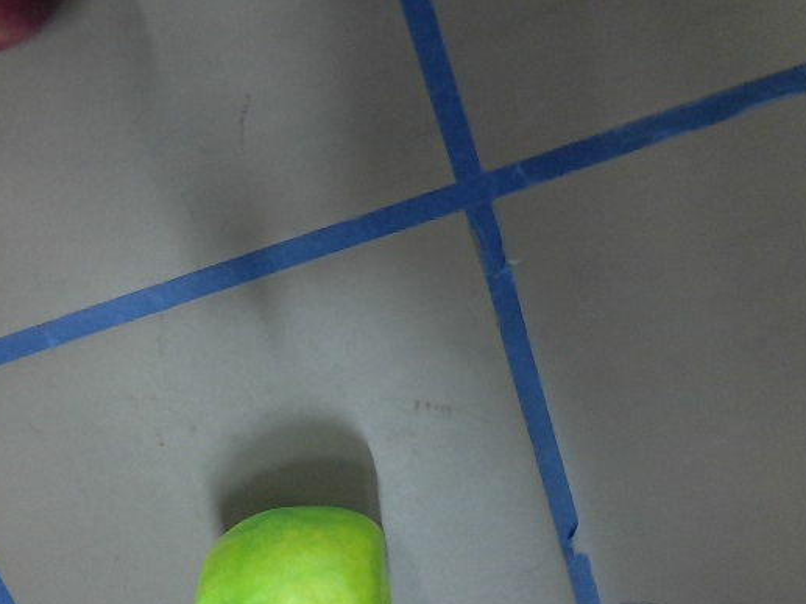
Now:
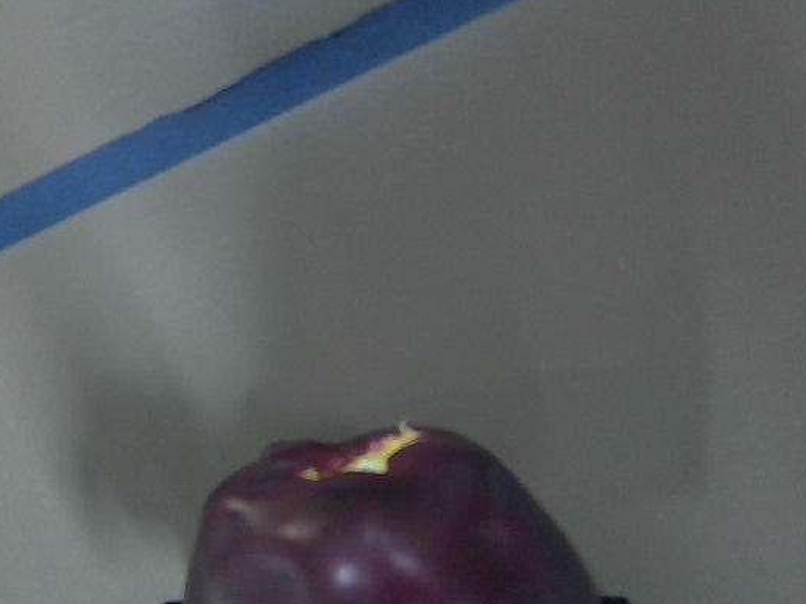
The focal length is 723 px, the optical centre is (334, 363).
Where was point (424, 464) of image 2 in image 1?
out of view
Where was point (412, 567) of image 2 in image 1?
out of view
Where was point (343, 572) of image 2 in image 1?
out of view
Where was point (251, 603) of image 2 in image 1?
out of view
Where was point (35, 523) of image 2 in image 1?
out of view
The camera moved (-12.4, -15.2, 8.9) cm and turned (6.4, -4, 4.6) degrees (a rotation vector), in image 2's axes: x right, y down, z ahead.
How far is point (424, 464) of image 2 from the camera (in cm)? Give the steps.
In image 1: out of view, so can't triangulate
Estimated depth ≈ 14.3 cm
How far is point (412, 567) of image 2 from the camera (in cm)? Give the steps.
In image 1: out of view, so can't triangulate
Estimated depth ≈ 12.6 cm
